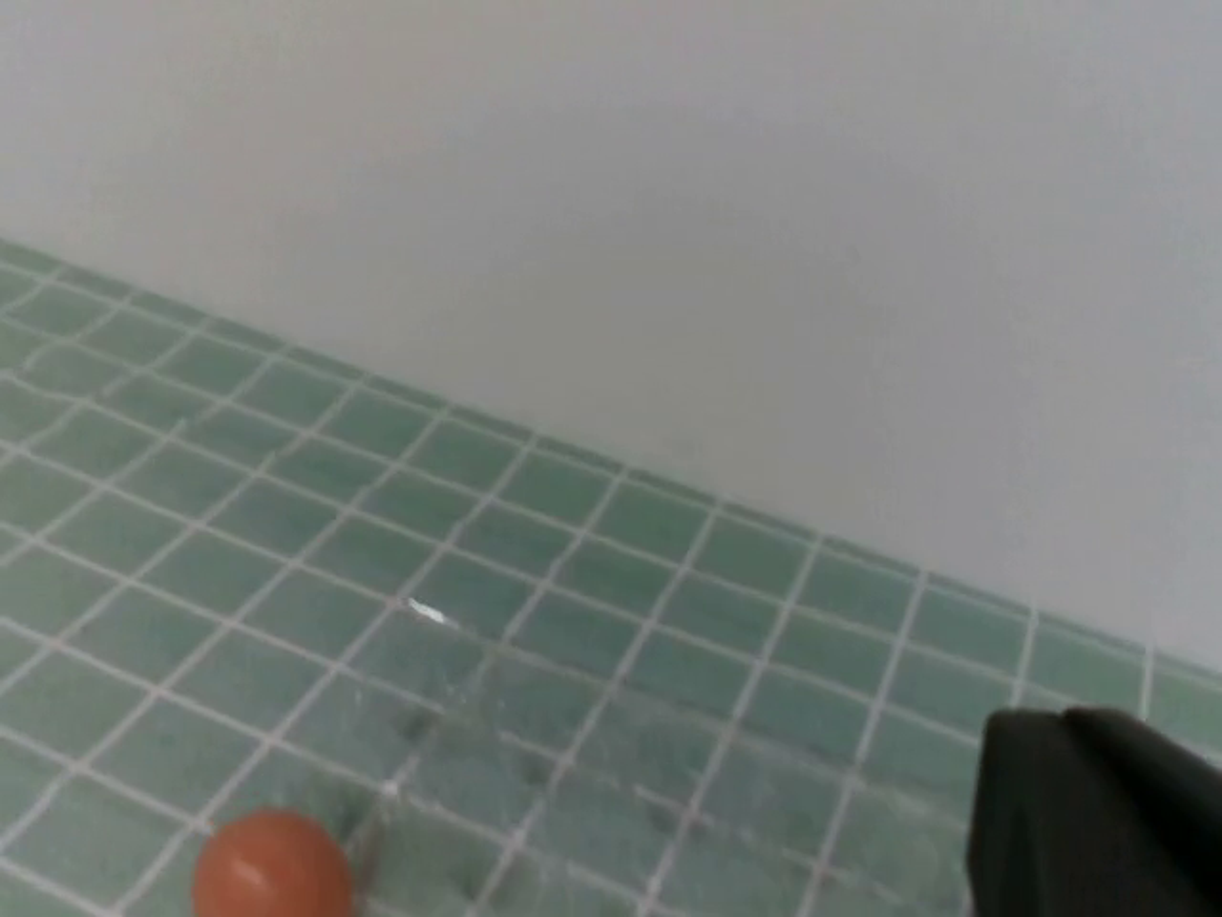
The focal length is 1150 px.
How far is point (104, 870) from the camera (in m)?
0.356
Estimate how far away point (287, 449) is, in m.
0.513
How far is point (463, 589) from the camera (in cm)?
46.2
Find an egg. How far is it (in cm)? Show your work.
Position in the image: (273, 864)
Opposite edges: (197, 863), (348, 863)
Apparent size = 348 - 197 = 151 px
Physical size ≈ 4.3 cm
Distance from the camera = focal length * physical size / apparent size = 1150 * 4.3 / 151 = 32.7 cm
